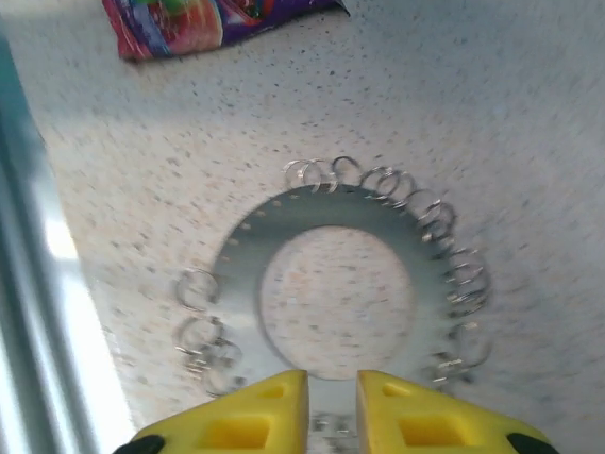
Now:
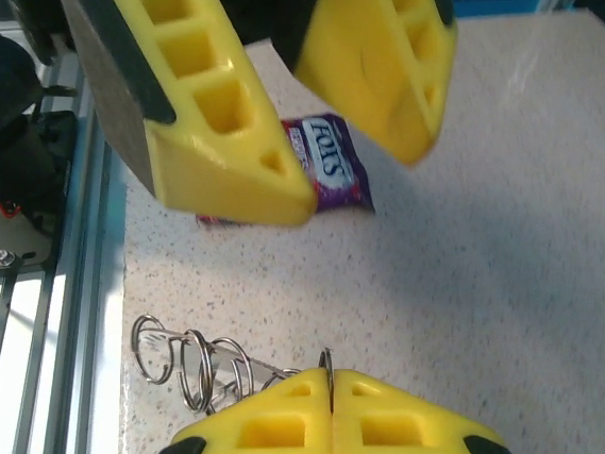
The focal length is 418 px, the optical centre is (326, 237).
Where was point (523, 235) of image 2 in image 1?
[529, 14]
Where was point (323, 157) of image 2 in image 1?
out of view
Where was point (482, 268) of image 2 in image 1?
[490, 59]
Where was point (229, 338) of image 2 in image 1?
[208, 196]
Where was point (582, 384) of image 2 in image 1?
out of view
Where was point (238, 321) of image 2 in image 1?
[214, 173]
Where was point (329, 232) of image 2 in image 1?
[298, 48]
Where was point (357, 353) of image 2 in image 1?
[371, 179]
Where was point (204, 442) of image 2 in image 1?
on the gripper
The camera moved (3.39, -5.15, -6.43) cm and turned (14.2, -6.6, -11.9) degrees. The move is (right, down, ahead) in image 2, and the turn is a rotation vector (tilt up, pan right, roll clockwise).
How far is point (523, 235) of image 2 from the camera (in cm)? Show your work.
Same point in image 1: (529, 14)
Lens distortion: small
With the camera's turn undone = (529, 14) rotated by (-14.2, 6.6, 11.9) degrees = (603, 172)
Shift in x = 603 - 523 = 80 px
Pixels from centre = 603 - 326 = 277 px
Depth = (focal length × move right - pixels from centre × move ahead) / shift = (418 × 3.39 - 277 × (-6.43)) / 80 = (1417.02 - (-1781.11)) / 80 = 3198.13 / 80 = 40.0 cm
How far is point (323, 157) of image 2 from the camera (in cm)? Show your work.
Same point in image 1: out of view, so can't triangulate
Depth by eye ≈ 39.7 cm
